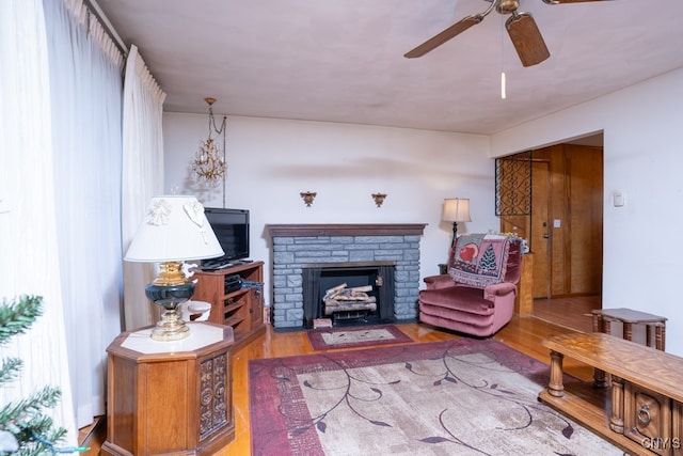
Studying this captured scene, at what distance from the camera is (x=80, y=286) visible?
72.3 inches

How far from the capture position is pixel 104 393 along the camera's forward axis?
2.06 m

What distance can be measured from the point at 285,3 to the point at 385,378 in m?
2.63

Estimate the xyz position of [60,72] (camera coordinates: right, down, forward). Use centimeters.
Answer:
(-140, -77, 168)

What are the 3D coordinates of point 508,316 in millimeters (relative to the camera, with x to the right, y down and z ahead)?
(1873, 993, 3801)

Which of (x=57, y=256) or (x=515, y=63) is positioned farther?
(x=515, y=63)

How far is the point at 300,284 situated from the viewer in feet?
12.8

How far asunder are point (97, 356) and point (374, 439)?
1687 millimetres

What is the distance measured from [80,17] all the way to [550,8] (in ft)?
8.56

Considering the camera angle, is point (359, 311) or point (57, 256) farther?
point (359, 311)

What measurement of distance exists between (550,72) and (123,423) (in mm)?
3771

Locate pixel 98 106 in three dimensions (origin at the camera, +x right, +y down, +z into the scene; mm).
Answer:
(-1476, -740, 2061)

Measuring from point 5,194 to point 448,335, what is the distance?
3630mm

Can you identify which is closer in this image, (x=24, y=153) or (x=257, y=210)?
(x=24, y=153)

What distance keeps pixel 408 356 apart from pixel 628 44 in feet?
9.50

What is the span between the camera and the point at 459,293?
12.2ft

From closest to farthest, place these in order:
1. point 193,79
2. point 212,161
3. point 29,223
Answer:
point 29,223, point 193,79, point 212,161

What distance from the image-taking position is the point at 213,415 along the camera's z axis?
5.98 feet

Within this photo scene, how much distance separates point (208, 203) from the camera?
13.1 feet

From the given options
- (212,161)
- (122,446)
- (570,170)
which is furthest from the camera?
(570,170)

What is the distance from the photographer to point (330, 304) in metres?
4.04

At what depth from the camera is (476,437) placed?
6.30 ft

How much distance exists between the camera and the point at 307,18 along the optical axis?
2062mm
